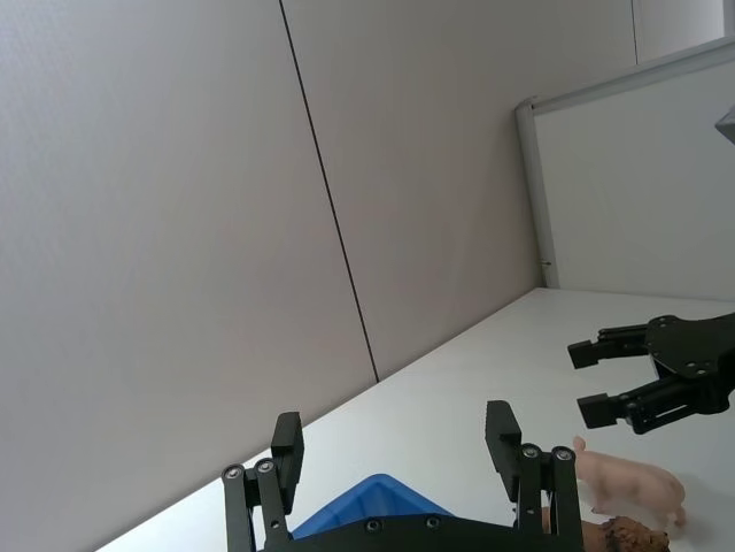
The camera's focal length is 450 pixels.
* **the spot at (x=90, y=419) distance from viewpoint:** 450 mm
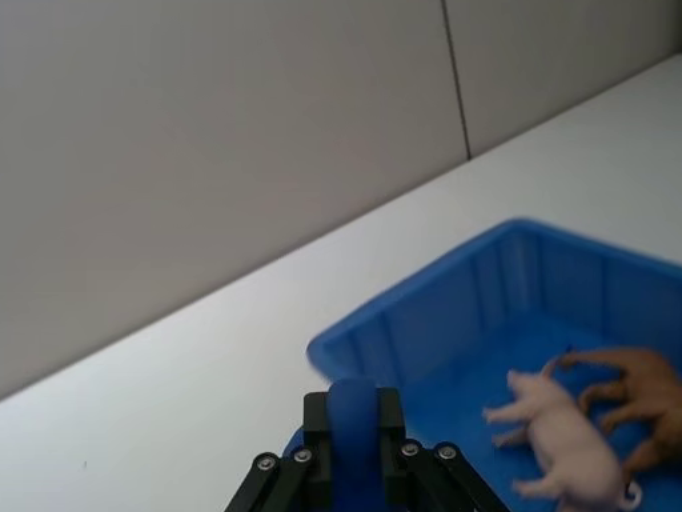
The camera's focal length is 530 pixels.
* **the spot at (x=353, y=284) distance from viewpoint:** 478 mm
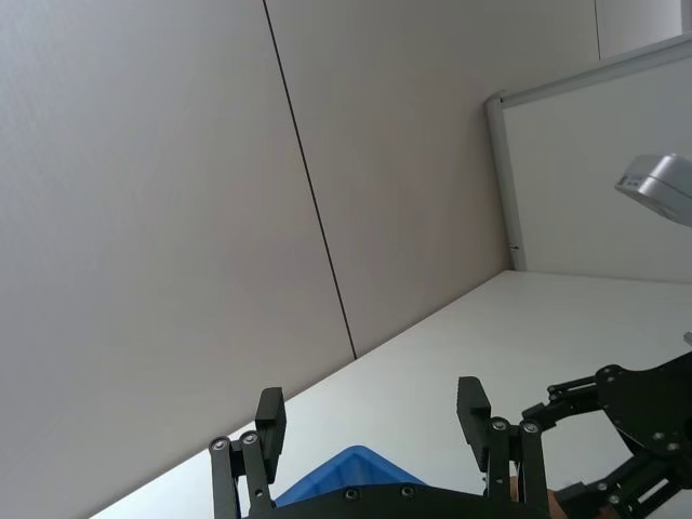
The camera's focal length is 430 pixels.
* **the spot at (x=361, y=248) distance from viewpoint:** 661 mm
